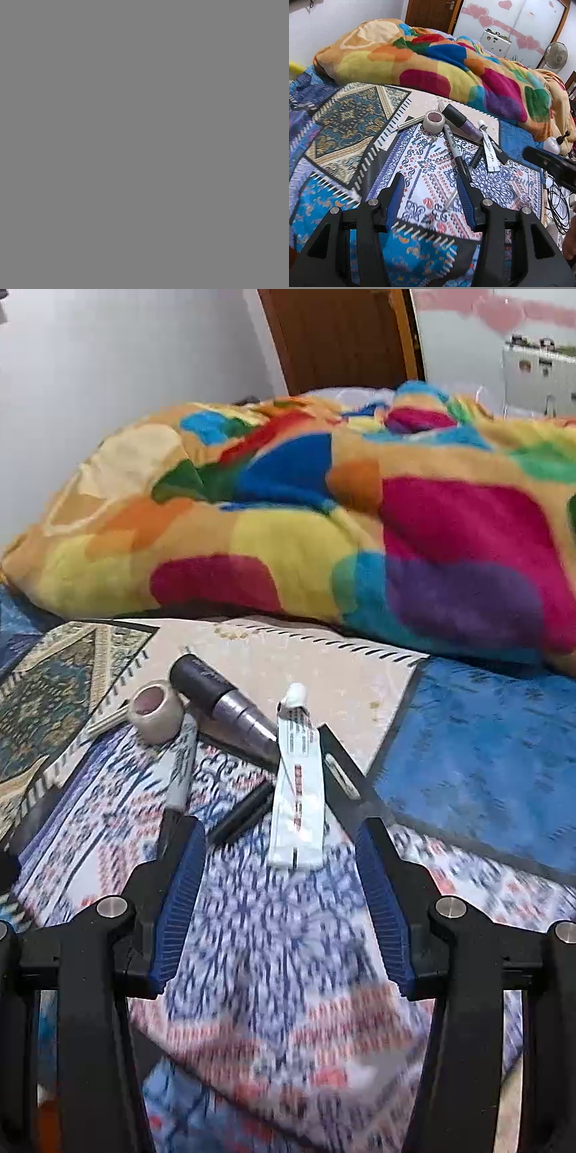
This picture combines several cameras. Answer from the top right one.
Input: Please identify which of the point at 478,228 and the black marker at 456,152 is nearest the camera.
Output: point at 478,228
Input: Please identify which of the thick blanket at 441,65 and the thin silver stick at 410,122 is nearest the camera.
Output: thin silver stick
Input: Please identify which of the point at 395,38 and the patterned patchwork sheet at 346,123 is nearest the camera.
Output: patterned patchwork sheet at 346,123
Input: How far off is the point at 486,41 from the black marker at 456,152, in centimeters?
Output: 166.1
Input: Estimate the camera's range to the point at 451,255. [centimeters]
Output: 13.7
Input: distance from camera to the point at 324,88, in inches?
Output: 10.4
